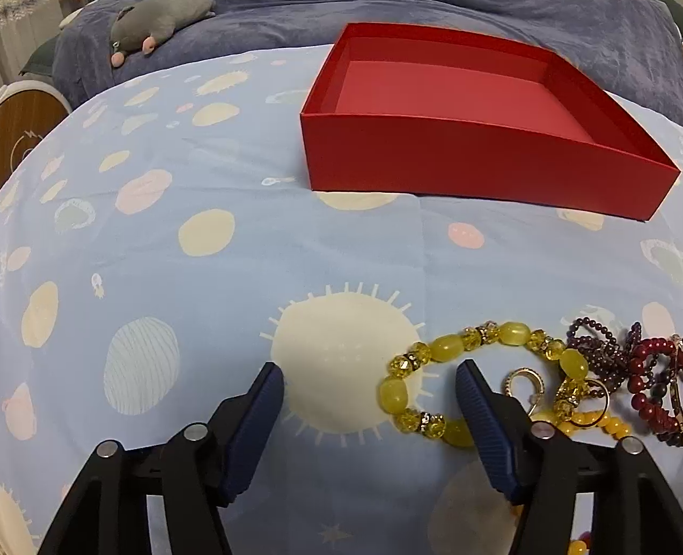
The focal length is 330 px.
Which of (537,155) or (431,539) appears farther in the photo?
(537,155)

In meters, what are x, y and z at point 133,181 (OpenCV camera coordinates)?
(-0.160, -0.072, 0.208)

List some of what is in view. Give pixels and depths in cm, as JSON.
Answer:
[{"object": "open red cardboard box", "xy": [474, 166], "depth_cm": 15.4}]

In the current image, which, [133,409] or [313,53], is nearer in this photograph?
[133,409]

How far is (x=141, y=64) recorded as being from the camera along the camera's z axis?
2.299 feet

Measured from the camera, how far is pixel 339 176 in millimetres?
171

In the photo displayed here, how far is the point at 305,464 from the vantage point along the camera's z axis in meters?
0.103

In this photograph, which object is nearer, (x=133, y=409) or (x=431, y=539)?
(x=431, y=539)

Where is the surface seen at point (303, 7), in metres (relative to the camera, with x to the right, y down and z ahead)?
(-0.141, -0.864, 0.794)

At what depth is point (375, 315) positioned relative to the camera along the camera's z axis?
136 millimetres

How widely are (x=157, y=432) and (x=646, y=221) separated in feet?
1.042

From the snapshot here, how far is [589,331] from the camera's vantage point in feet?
0.400

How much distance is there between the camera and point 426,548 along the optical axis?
0.082 meters

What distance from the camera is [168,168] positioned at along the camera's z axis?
0.211 m

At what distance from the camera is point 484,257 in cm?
15.0

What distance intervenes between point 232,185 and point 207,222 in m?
0.031

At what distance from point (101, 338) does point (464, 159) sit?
0.679 feet

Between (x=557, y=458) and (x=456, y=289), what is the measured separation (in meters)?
0.092
